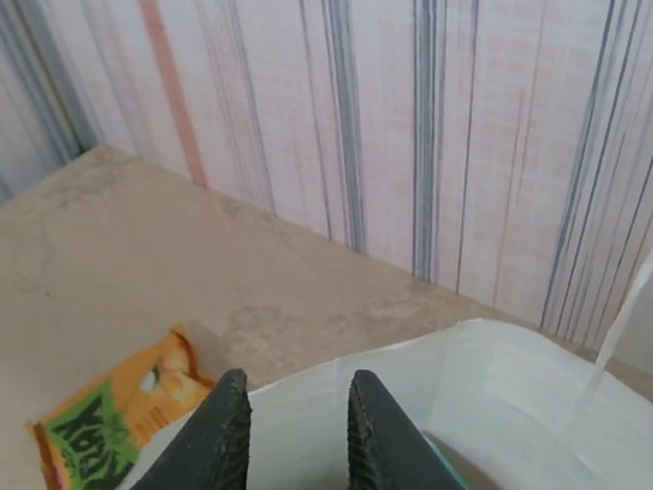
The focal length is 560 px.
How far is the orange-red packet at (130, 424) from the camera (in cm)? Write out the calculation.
Real span ≈ 15.1 cm
Opposite edges: (47, 484), (201, 375)
Span in the image = √((201 - 47)² + (484 - 375)²) = 189 px
Distance = focal length · real span / span in the image = 560 · 15.1 / 189 = 44.7 cm
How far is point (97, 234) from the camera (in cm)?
74.3
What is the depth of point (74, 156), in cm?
96.6
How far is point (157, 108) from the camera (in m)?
0.75
